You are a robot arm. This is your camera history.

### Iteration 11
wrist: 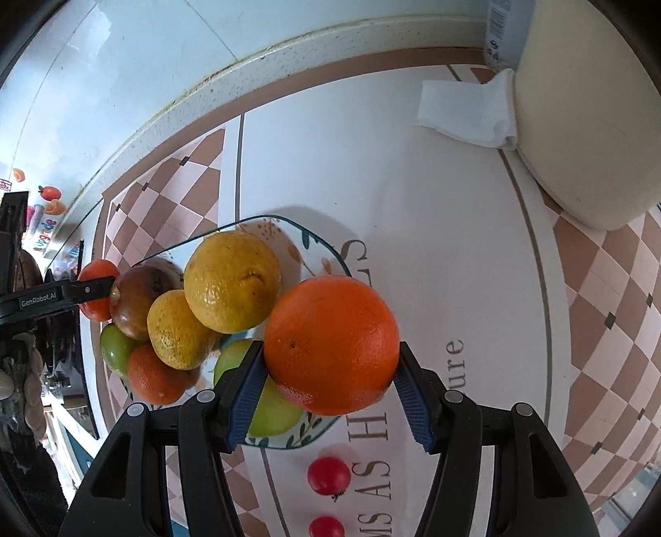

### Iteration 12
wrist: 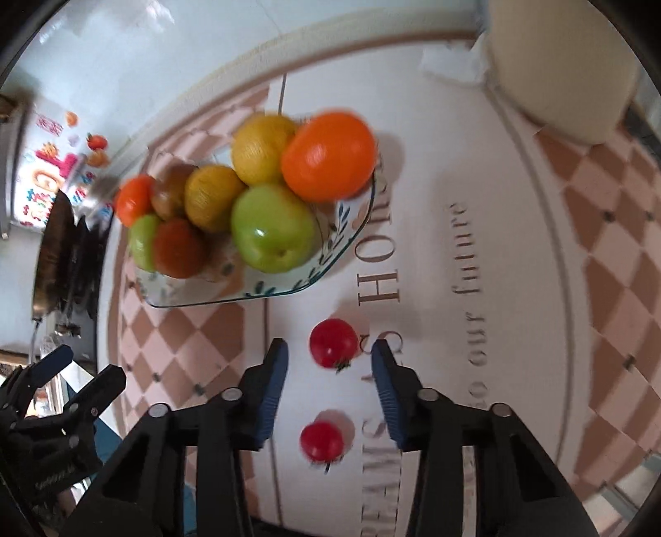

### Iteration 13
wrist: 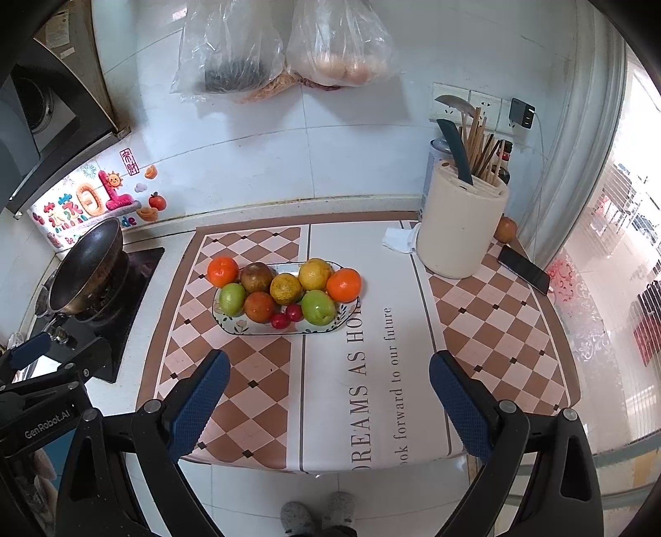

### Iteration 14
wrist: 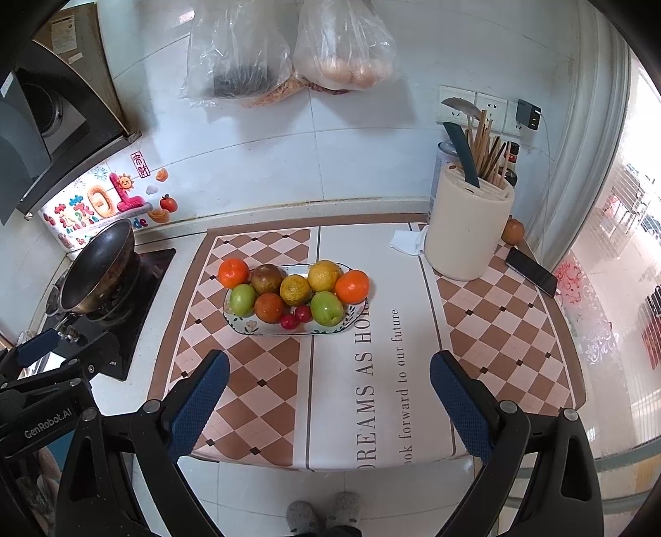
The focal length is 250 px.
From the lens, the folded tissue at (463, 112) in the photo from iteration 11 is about fifteen centimetres away.
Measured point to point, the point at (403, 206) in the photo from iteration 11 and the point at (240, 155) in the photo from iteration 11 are sixteen centimetres apart.
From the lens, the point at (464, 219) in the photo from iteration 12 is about sixteen centimetres away.
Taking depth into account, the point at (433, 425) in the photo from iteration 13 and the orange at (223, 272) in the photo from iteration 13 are forty-five centimetres apart.
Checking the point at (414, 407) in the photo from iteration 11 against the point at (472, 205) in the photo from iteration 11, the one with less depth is the point at (414, 407) in the photo from iteration 11.
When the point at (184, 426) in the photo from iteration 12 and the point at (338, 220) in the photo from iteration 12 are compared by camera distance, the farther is the point at (338, 220) in the photo from iteration 12.
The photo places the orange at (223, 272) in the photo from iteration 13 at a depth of forty-five centimetres.
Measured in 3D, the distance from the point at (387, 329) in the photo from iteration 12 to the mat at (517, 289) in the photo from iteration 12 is nine centimetres.
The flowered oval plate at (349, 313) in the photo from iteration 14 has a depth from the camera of forty-six centimetres.
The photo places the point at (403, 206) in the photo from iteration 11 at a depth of seventeen centimetres.
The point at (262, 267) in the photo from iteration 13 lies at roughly forty-six centimetres from the camera.
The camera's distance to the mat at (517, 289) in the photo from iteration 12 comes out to thirteen centimetres.
